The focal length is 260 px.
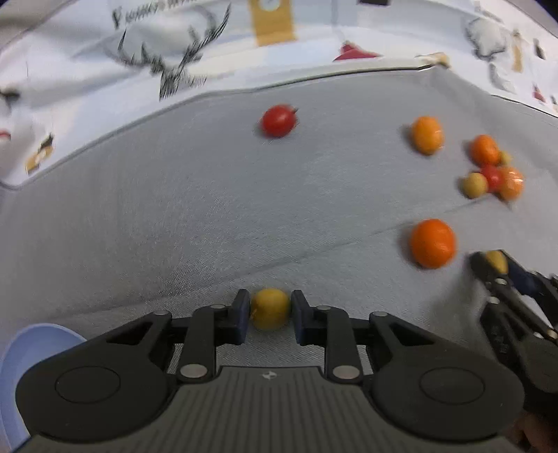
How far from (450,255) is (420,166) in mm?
98

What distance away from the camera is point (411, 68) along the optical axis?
0.26 metres

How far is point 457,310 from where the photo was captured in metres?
0.15

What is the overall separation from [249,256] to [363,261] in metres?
0.08

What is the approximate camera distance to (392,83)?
26.1 centimetres

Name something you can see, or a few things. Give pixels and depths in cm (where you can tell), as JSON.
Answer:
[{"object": "small yellow fruit", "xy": [270, 313], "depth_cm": 13.7}, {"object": "red tomato", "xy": [278, 120], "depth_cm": 21.7}, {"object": "blue plate", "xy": [21, 359]}]

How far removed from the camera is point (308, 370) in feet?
0.20

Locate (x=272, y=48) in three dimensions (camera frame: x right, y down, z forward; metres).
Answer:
(0.001, -0.262, 0.300)

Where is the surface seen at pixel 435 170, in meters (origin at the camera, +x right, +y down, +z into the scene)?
(0.159, -0.060, 0.211)

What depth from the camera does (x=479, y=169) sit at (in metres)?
0.21

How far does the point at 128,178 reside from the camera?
22.0 centimetres

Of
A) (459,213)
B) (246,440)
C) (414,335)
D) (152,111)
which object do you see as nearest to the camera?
(246,440)

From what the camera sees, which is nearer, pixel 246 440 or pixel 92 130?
pixel 246 440

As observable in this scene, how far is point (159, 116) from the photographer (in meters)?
0.26

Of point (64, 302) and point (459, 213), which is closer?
point (64, 302)

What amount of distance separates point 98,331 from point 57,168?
226 mm

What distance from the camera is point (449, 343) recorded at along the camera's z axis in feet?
0.21

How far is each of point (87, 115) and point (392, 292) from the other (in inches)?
16.69
